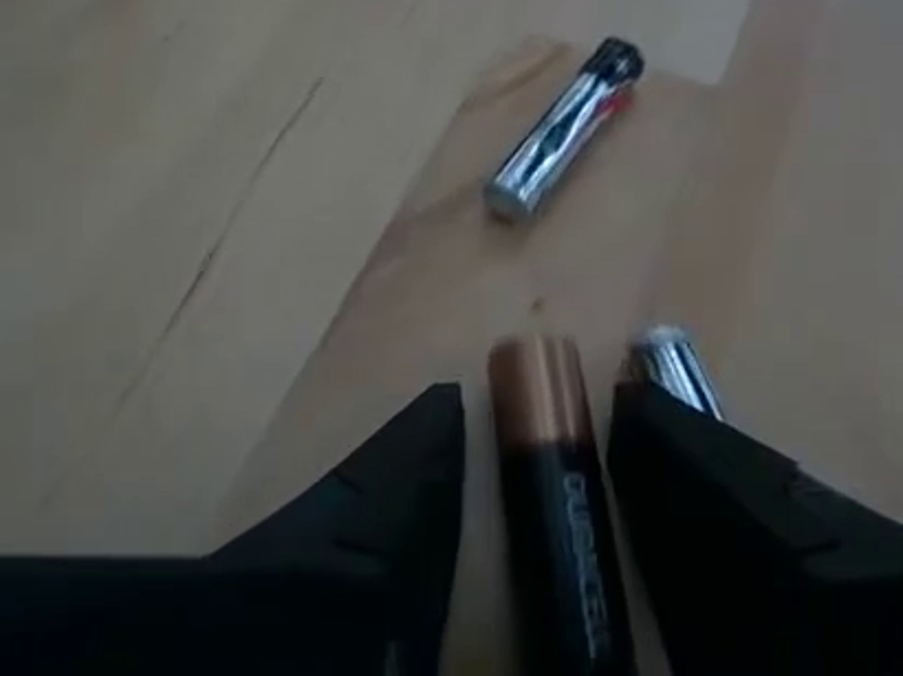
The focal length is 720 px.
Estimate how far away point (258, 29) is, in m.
0.15
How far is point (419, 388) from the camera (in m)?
0.11
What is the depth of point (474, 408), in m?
0.11
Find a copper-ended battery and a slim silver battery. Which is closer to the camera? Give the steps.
Copper-ended battery: at (571, 602), depth: about 8.7 cm
Slim silver battery: at (591, 102), depth: about 13.0 cm
Compare the depths: 8.7 < 13.0
Closer: copper-ended battery
